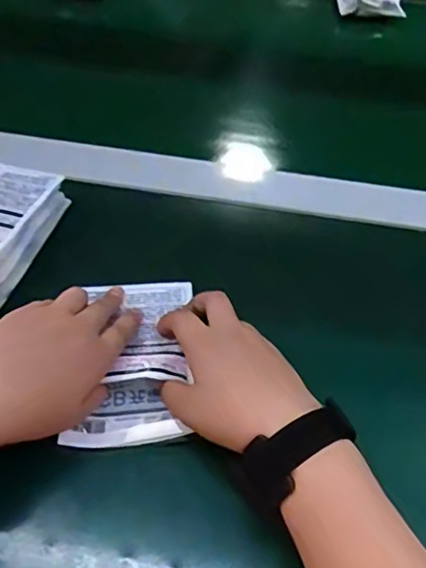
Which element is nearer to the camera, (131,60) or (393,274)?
(393,274)

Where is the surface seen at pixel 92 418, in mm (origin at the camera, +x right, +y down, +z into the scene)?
(-85, 95, 408)

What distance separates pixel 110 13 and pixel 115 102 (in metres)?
0.206

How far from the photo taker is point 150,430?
0.400 meters

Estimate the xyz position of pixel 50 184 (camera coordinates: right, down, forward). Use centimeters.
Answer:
(-14.0, -8.6, 49.4)

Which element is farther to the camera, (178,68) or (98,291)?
(178,68)

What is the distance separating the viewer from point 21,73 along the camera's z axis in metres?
0.836

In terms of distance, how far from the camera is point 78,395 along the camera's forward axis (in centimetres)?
36.5

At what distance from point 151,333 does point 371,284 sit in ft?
0.898

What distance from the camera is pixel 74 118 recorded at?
100.3cm

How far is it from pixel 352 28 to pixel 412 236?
373mm

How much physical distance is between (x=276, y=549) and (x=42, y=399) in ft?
0.569

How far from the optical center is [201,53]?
105.2 cm

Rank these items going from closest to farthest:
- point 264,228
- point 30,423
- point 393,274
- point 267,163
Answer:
point 30,423 → point 264,228 → point 393,274 → point 267,163

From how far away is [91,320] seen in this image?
1.355ft

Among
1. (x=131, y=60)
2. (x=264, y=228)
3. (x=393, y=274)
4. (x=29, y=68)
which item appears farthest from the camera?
(x=131, y=60)

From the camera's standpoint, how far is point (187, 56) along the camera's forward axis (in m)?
1.040

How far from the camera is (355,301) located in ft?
2.029

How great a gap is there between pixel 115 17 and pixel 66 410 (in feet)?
2.240

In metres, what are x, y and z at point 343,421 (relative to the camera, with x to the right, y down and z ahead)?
(0.077, 0.081, 0.336)

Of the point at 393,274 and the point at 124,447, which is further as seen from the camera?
the point at 393,274

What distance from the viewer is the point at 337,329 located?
2.062 ft

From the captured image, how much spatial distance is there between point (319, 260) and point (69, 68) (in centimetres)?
53.8
